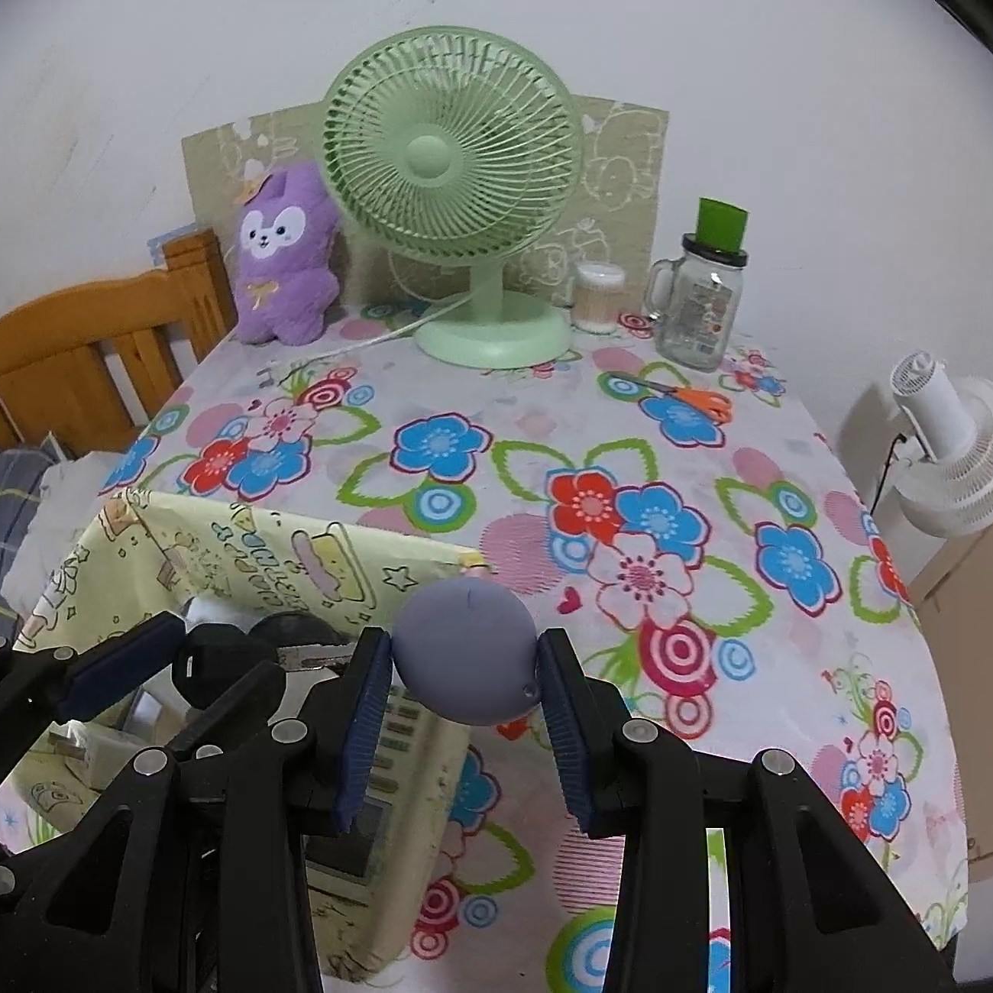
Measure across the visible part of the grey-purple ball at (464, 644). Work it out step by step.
Physical span ≈ 4.0 cm
Edge pixels: (463, 574), (466, 724)
Span in pixels = √((466 − 463)² + (724 − 574)²) = 150 px
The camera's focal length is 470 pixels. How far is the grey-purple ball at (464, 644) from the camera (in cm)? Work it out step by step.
Depth = focal length × physical span / span in pixels = 470 × 4.0 / 150 = 12.5 cm
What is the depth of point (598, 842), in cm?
17.8
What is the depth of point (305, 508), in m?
0.322
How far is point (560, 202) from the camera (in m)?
0.295
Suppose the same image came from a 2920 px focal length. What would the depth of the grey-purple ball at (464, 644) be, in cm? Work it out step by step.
Depth = focal length × physical span / span in pixels = 2920 × 4.0 / 150 = 77.9 cm
